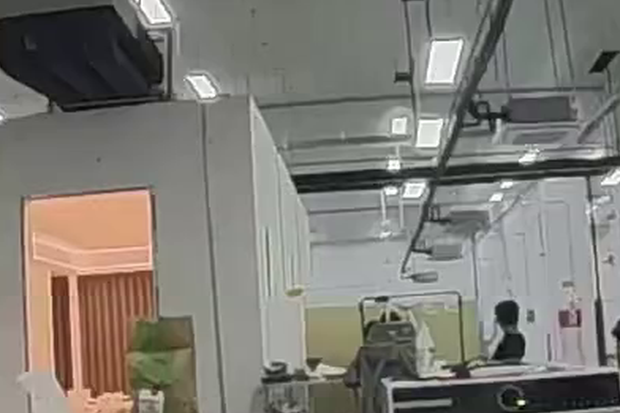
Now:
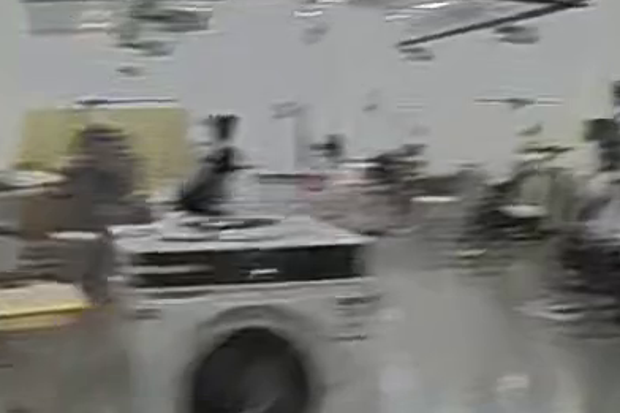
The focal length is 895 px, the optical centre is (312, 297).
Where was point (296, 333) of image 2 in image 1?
out of view
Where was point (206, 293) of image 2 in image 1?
out of view
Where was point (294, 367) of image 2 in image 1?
out of view
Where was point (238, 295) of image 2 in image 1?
out of view
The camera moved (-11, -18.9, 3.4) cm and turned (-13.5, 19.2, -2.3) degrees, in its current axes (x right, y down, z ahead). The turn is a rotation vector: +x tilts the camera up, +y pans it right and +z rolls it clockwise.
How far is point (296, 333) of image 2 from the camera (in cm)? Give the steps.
In image 1: out of view, so can't triangulate
Estimated depth ≈ 219.1 cm
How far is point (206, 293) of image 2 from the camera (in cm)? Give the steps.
In image 1: out of view, so can't triangulate
Estimated depth ≈ 210.2 cm
